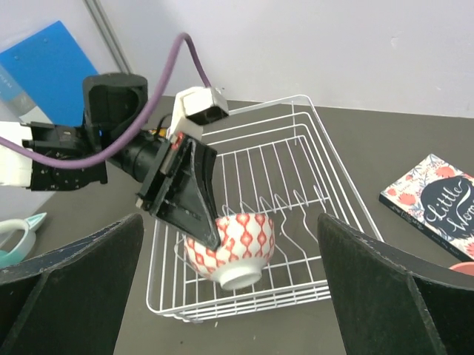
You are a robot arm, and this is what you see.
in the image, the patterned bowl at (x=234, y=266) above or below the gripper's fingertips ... below
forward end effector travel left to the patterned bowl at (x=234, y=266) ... 5cm
